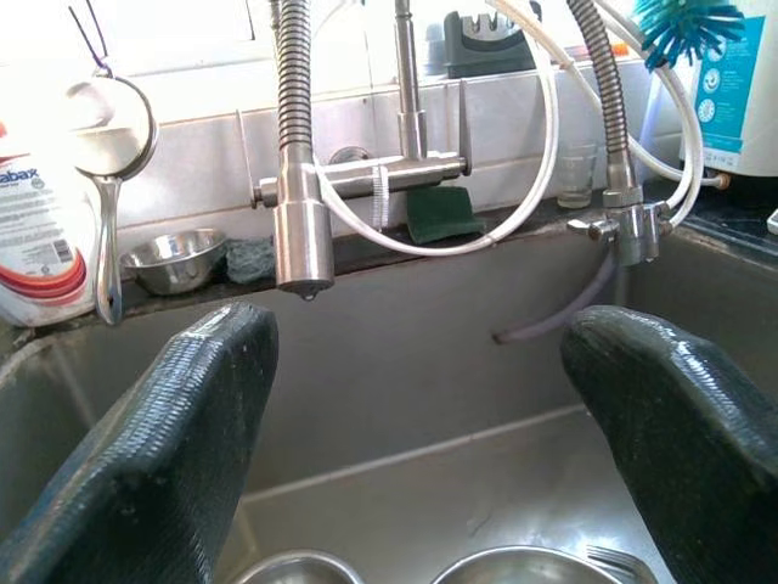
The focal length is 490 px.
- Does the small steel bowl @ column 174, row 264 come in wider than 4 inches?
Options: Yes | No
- No
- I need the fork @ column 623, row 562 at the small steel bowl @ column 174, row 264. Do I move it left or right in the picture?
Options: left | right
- left
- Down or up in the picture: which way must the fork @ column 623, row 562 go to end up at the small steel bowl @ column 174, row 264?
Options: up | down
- up
